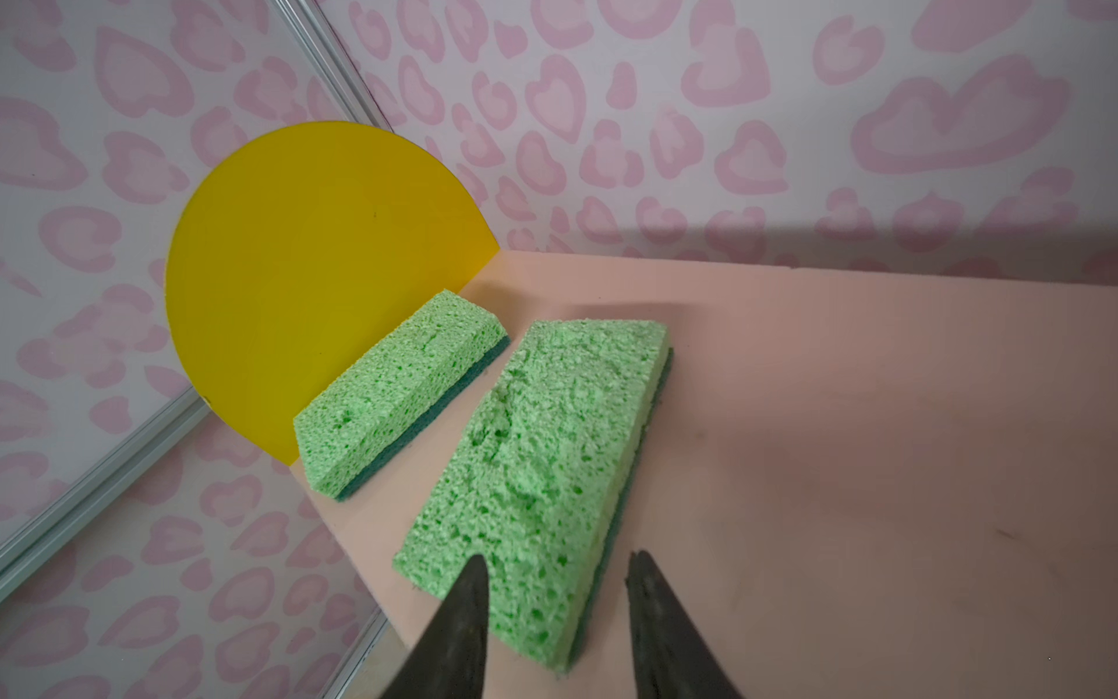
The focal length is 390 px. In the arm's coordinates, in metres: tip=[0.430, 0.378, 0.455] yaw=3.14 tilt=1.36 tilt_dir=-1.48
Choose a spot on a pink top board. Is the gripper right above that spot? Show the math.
Pink top board: at (848, 394)
Where the gripper would land: (587, 611)
Offset right in the picture ≈ 0.093 m
Offset up in the picture ≈ 0.051 m
Picture right, in the arm's axes = (cos(yaw), sin(yaw)) = (cos(3.14), sin(3.14)) = (-1.000, 0.002)
Picture up, in the arm's axes = (-sin(yaw), cos(yaw)) = (-0.002, -1.000)
Move = offset right · picture right + offset up · picture up = 0.093 · (-1.000, 0.002) + 0.051 · (-0.002, -1.000) = (-0.093, -0.051) m
New position = tip + move = (0.430, 0.378) + (-0.093, -0.051) = (0.337, 0.327) m
Distance to move = √((-0.093)² + (-0.051)²) = 0.106 m
Lined up (within 0.02 m)? 0.106 ≥ 0.02, so no
